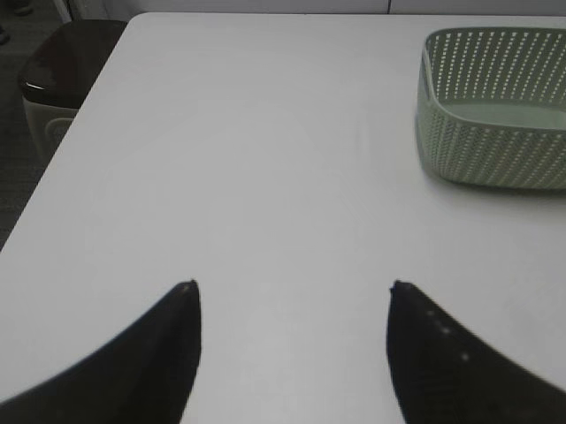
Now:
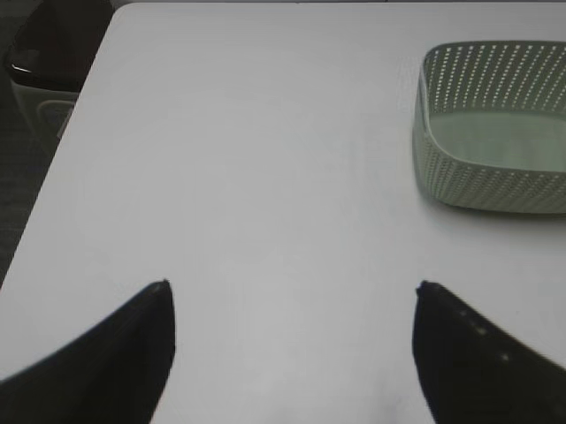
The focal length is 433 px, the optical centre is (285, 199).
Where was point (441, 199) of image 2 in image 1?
[446, 175]
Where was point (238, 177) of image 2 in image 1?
[242, 159]
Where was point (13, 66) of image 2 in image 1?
[27, 84]
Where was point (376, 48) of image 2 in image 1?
[377, 51]
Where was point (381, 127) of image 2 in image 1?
[384, 116]
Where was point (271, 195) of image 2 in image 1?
[276, 174]
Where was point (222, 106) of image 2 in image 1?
[228, 98]
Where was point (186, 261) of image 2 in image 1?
[188, 233]
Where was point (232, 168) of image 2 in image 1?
[236, 150]
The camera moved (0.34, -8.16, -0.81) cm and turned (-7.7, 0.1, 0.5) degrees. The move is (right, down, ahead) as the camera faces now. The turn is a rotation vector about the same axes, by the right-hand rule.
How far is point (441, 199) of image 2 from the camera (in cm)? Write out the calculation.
Same point in image 1: (446, 175)
Lens distortion: small
Without the rotation = (446, 175) rotated by (7.7, -0.1, -0.5) degrees = (447, 114)
Shift in y = 114 − 199 = -85 px
Pixels from centre = 114 − 199 = -85 px
Depth = (focal length × move down − pixels from centre × move ahead) ÷ shift = (433 × (-8.16) − (-85) × (-0.81)) ÷ (-85) = (-3533.28 − 68.85) ÷ (-85) = -3602.13 ÷ (-85) = 42.4 cm
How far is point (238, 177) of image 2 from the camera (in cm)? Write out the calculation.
Same point in image 1: (242, 159)
Lens distortion: small
Without the rotation = (242, 159) rotated by (7.7, -0.1, -0.5) degrees = (240, 100)
Shift in y = 100 − 177 = -77 px
Pixels from centre = 100 − 199 = -99 px
Depth = (focal length × move down − pixels from centre × move ahead) ÷ shift = (433 × (-8.16) − (-99) × (-0.81)) ÷ (-77) = (-3533.28 − 80.19) ÷ (-77) = -3613.47 ÷ (-77) = 46.9 cm
